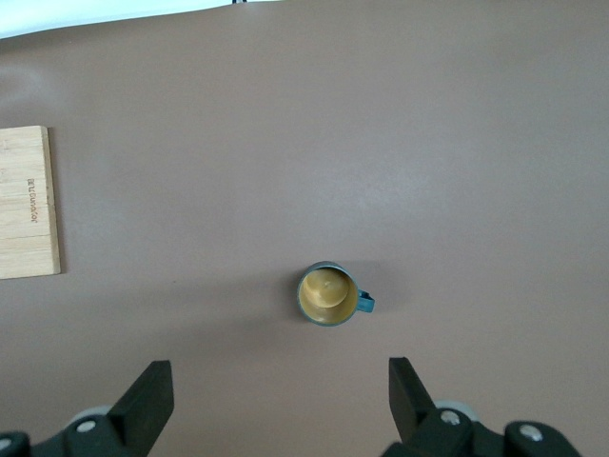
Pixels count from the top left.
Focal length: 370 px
### If this image is rotated 90 degrees clockwise, would the handle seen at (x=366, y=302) end up above or below the gripper?
Below.

### If a right-to-left scan line sweeps across the photo, does it pass the gripper after or before the cup?
After.

